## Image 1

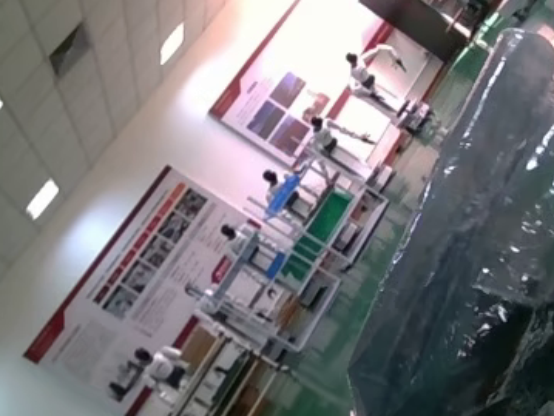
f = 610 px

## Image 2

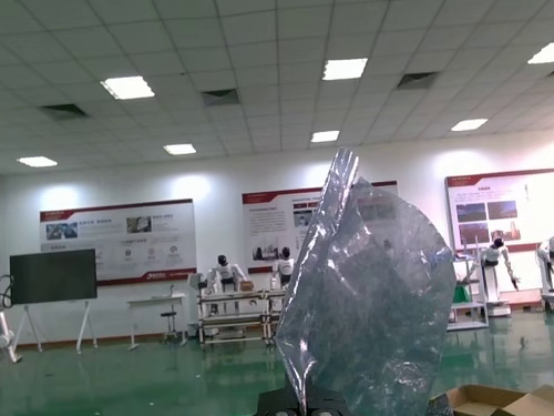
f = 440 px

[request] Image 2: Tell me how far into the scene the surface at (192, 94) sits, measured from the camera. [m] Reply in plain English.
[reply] It's about 6.23 m away.
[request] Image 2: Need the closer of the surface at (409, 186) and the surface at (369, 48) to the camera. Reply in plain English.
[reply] Closer: the surface at (369, 48)
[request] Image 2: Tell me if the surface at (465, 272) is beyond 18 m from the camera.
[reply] no
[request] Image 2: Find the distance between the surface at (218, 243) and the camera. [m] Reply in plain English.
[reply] Its depth is about 8.86 m.
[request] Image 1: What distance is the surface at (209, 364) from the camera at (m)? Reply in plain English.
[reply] 7.05 m or so.
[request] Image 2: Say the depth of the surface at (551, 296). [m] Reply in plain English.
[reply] Close to 7.63 m.
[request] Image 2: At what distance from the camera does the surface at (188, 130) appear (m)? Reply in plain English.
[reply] 7.56 m, roughly.
